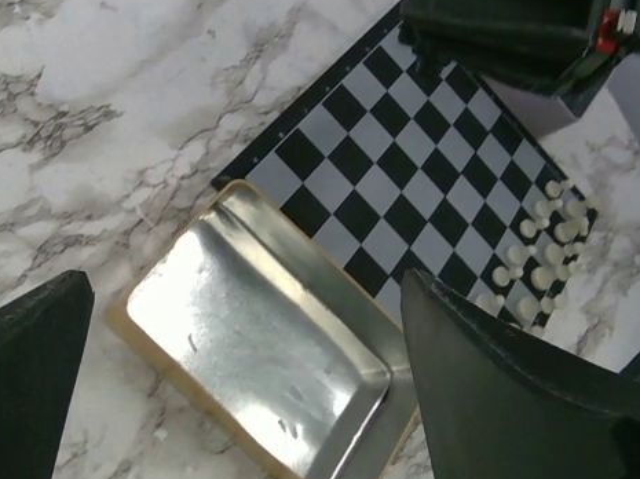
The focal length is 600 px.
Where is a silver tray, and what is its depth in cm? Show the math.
Position in the image: (248, 318)
Opposite edges: (169, 246), (394, 453)
Span in the image = sqrt((394 - 169)**2 + (453 - 246)**2) = 306 px
Actual span ~ 19.6 cm
Distance from the camera = focal length * actual span / span in the image = 600 * 19.6 / 306 = 38.4 cm
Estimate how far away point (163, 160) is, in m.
0.412
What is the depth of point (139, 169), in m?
0.402
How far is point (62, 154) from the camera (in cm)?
38.2
